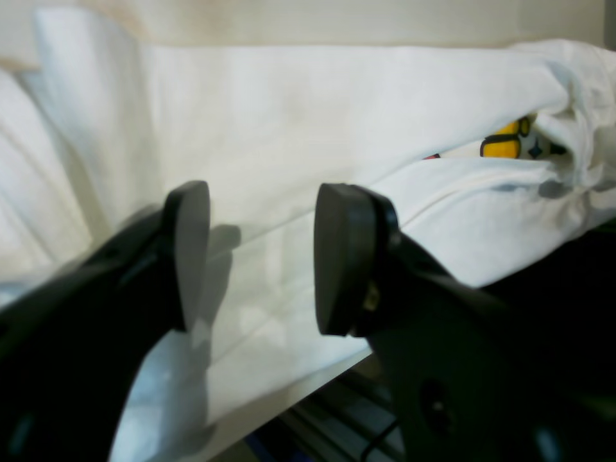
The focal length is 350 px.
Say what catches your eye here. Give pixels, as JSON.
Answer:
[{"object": "white cotton t-shirt", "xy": [305, 135]}, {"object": "smooth off-white table", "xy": [254, 420]}]

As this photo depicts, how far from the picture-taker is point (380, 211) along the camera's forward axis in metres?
0.093

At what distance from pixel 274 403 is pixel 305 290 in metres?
0.068

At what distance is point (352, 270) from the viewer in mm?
90

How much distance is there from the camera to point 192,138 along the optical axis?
0.155 meters

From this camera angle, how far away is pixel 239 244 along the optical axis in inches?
7.10

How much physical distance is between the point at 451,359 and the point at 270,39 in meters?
0.178

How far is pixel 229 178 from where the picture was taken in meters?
0.171

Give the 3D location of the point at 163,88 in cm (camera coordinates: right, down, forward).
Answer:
(-6.2, -6.0, 14.3)

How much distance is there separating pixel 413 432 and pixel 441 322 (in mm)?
29

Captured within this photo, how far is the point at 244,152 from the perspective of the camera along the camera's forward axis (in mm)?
174

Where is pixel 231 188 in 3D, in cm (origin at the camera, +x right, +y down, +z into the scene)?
(-3.8, -2.1, 17.2)

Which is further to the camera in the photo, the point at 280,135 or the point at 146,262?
the point at 280,135

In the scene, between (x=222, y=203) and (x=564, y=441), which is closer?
(x=564, y=441)

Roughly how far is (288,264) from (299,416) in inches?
6.71

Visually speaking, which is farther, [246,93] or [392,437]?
[392,437]

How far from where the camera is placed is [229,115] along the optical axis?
165 mm

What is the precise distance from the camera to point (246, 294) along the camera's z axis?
0.614ft
